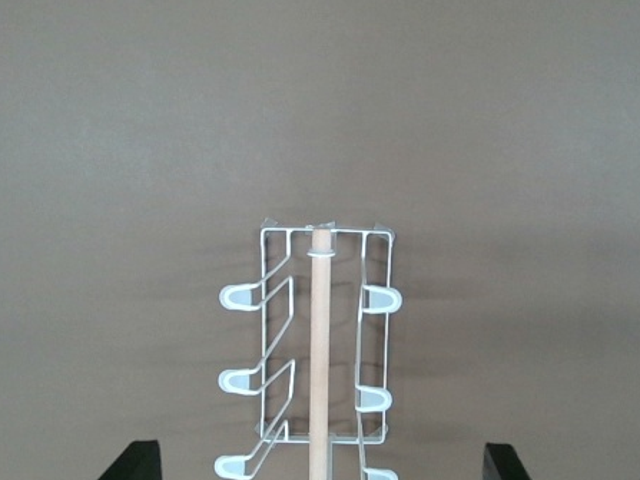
From the viewpoint of this photo, the spot at (445,320) is 22.6 inches away.
The camera is separated from the spot at (494,414) by 23.0 inches.
In this image, the depth of the spot at (337,192) is roughly 22.3 inches.
